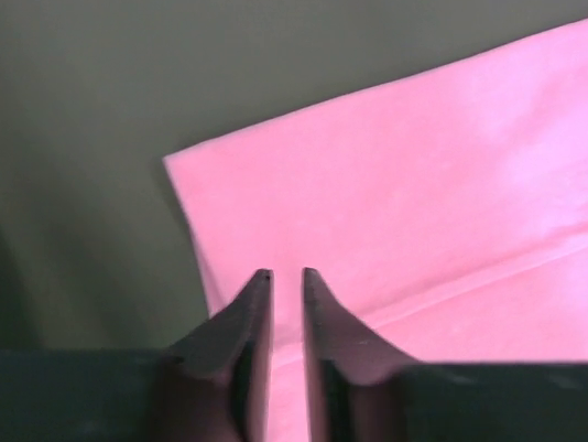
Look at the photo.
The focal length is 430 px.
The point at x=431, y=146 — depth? Around 212 mm.
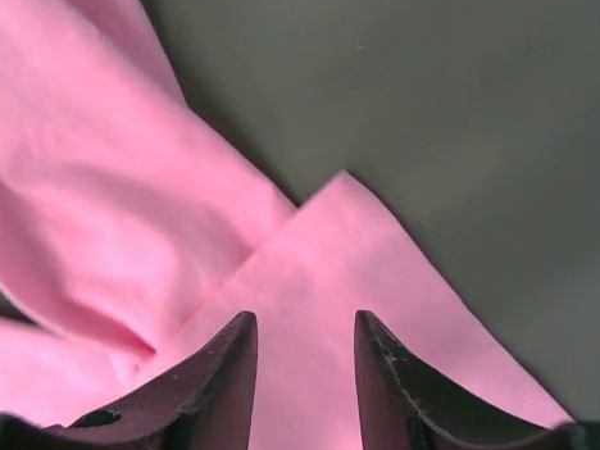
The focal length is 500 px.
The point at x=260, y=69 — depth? Around 211 mm.
